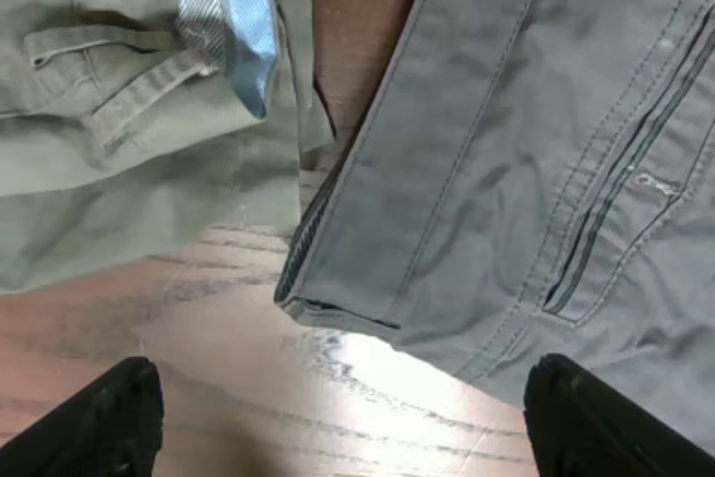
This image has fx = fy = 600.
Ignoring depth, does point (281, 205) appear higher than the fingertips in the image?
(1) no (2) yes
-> 2
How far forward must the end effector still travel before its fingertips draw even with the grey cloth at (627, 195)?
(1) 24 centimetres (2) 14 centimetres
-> 2
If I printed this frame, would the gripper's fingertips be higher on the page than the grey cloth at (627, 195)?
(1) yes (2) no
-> 2
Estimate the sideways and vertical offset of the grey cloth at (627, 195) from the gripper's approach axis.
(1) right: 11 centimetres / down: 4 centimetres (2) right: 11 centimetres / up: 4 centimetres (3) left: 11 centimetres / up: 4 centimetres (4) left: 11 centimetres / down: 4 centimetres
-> 1
